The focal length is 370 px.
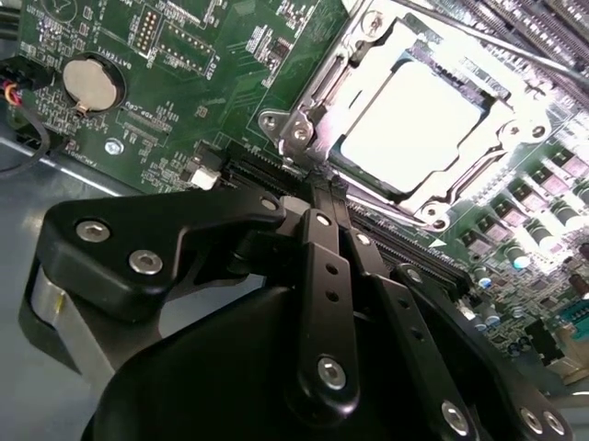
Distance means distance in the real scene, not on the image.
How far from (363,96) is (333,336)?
0.10 metres

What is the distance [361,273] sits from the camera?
0.341 feet

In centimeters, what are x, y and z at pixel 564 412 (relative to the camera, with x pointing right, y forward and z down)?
(13.3, 17.7, 9.5)

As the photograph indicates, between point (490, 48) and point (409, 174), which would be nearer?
point (490, 48)

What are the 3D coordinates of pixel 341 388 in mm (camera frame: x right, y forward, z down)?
(8, 61, 28)

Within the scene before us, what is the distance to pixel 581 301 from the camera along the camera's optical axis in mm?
198

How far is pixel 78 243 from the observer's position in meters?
0.07

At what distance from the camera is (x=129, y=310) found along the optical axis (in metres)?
0.07

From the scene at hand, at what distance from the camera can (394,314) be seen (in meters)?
0.09

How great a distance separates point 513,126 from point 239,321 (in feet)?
0.42

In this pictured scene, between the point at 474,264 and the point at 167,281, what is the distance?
16.8 cm

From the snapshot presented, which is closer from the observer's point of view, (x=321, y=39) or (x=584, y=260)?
(x=321, y=39)

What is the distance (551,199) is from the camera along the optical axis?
16.4cm

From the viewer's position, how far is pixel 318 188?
0.472 ft

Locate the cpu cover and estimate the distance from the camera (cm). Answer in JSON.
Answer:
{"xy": [369, 68], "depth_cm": 12.9}

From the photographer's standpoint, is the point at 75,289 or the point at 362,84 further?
the point at 362,84

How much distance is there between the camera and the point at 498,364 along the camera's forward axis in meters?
0.09
